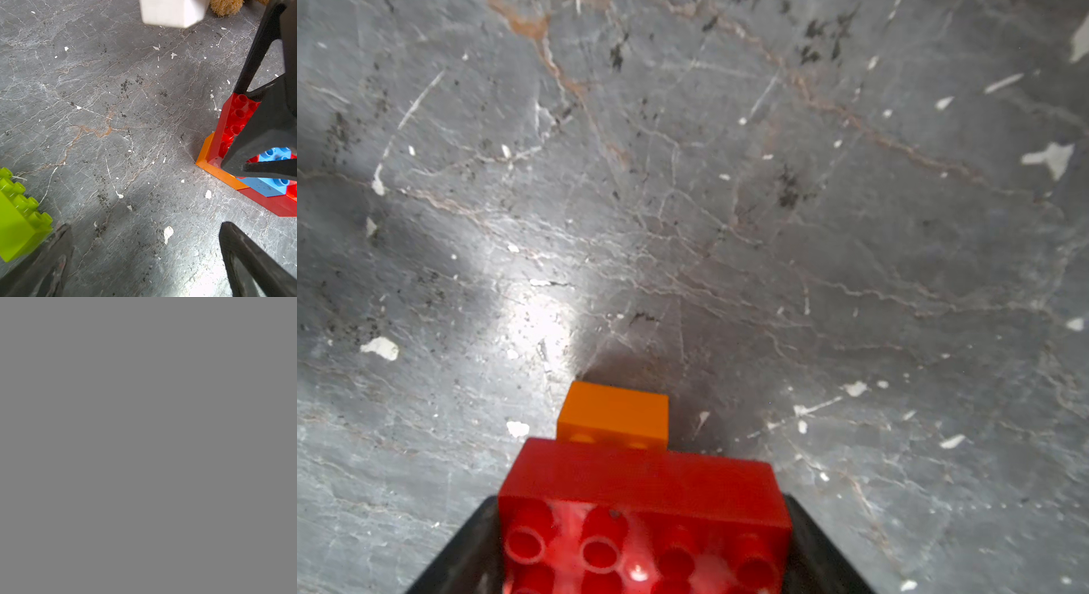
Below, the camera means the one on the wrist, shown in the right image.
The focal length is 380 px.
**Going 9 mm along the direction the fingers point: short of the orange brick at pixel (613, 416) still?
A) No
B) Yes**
B) Yes

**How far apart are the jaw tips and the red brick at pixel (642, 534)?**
1.2 cm

